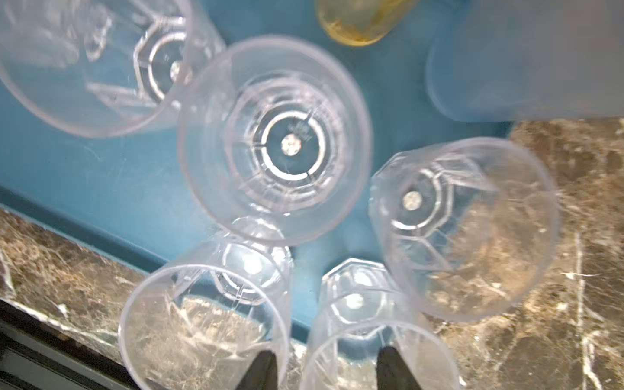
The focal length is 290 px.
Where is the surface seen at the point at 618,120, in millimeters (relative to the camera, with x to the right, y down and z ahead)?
(237, -54, 212)

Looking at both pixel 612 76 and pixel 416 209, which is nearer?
pixel 612 76

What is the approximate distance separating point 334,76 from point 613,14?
85 mm

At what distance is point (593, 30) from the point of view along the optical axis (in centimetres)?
7.7

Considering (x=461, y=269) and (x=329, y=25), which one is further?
(x=329, y=25)

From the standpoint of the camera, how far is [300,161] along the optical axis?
0.217 m

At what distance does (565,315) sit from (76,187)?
0.407 m

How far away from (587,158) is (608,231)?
6.2 cm

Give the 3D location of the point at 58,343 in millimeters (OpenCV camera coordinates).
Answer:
(-211, 116, 255)

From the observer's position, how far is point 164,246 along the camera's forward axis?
23.2cm

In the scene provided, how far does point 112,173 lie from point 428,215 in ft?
0.781

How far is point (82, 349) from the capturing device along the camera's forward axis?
0.837 ft

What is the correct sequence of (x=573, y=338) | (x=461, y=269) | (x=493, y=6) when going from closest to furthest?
(x=493, y=6) → (x=461, y=269) → (x=573, y=338)

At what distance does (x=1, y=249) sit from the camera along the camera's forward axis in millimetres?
242

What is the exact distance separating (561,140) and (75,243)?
389 millimetres

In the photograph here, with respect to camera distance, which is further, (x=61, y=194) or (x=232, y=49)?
(x=61, y=194)

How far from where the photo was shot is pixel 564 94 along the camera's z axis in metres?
0.101

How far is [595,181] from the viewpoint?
8.63 inches

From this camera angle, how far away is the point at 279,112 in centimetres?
21.1

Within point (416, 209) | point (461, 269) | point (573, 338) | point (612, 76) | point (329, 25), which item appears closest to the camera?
point (612, 76)

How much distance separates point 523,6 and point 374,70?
0.374ft

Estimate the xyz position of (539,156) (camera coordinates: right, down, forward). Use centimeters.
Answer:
(17.8, -2.8, 21.8)

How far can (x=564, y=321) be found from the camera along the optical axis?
0.781 ft
